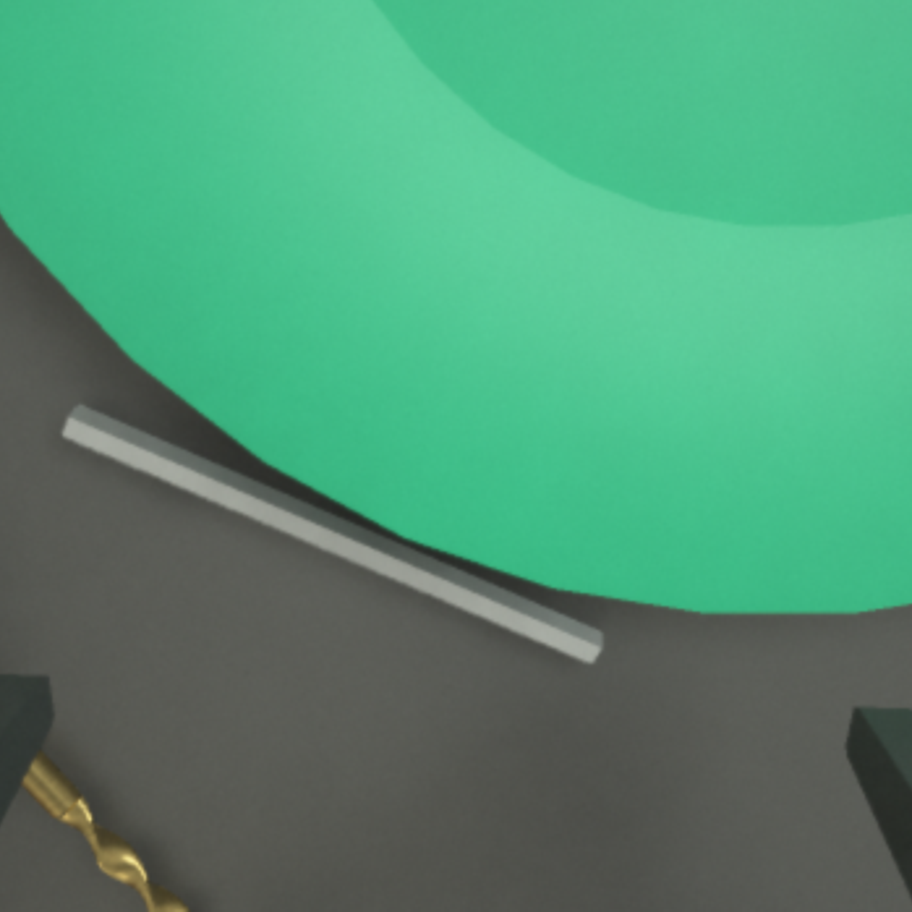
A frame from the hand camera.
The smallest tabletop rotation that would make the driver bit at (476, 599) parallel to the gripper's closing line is 24°.
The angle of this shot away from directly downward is 18°.
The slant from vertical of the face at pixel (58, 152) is 82°.
